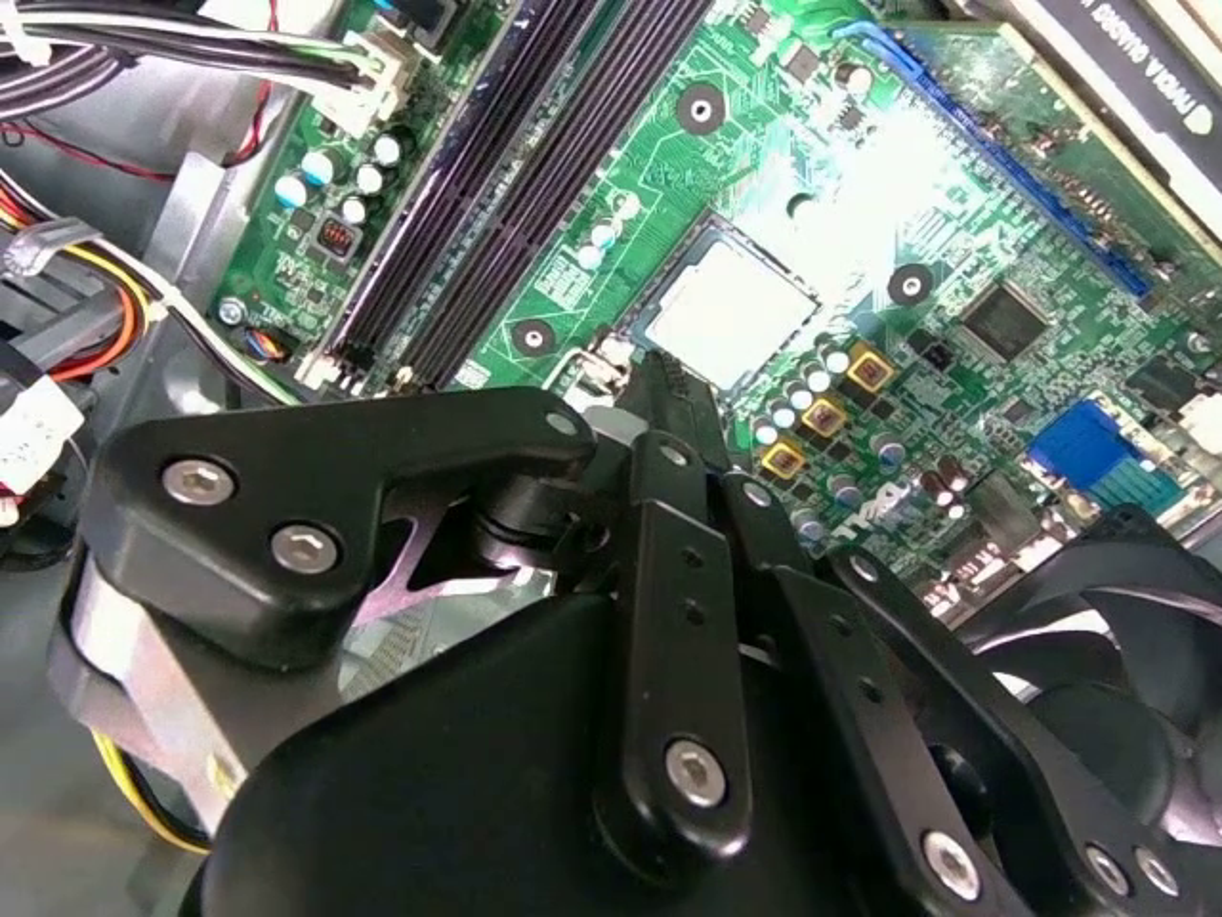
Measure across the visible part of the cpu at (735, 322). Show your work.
Real span ~ 3.5 cm
Edge pixels: (677, 281), (777, 351)
Span in pixels = sqrt((777 - 677)**2 + (351 - 281)**2) = 122 px
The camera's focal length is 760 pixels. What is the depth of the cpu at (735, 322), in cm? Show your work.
Distance = focal length * real span / span in pixels = 760 * 3.5 / 122 = 21.8 cm
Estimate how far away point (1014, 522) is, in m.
0.222
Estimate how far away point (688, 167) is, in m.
0.193
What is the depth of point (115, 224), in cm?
21.6
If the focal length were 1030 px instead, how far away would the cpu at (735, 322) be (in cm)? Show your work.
Distance = focal length * real span / span in pixels = 1030 * 3.5 / 122 = 29.5 cm
